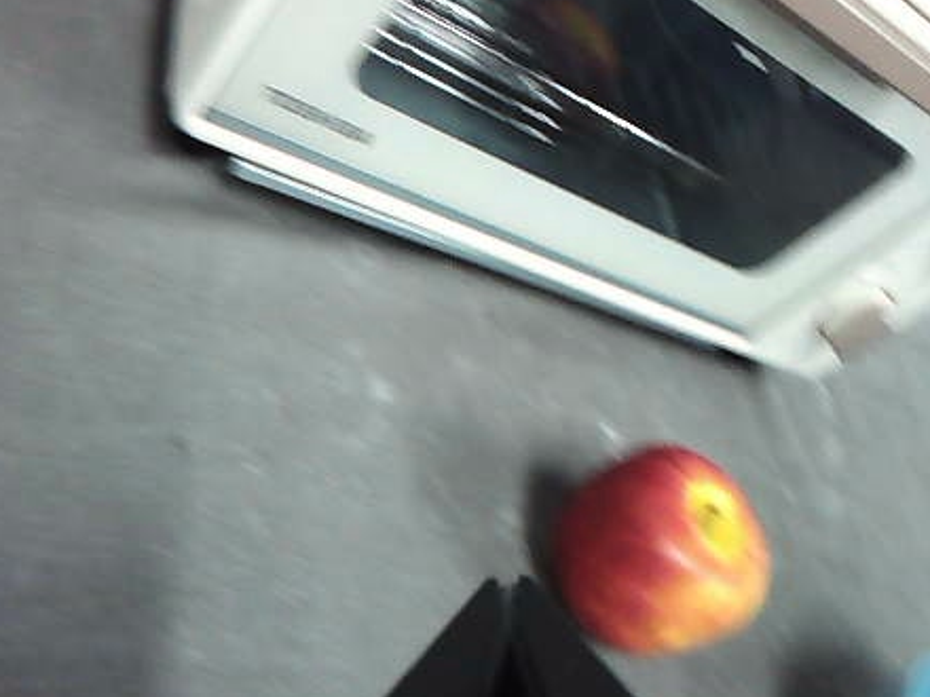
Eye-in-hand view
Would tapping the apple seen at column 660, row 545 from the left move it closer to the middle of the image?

No.

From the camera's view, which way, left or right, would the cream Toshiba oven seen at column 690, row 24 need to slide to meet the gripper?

Left.

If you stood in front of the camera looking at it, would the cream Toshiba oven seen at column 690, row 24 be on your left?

Yes.

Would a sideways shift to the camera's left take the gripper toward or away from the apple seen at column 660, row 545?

Away from.

